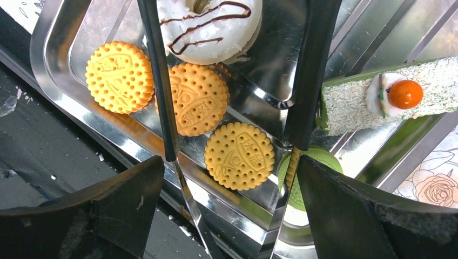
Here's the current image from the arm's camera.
Distance from the jaw tips to the white donut at x=206, y=37 along the approach axis?
36 mm.
Left or right of the gripper: the white donut at x=206, y=37?
Left.
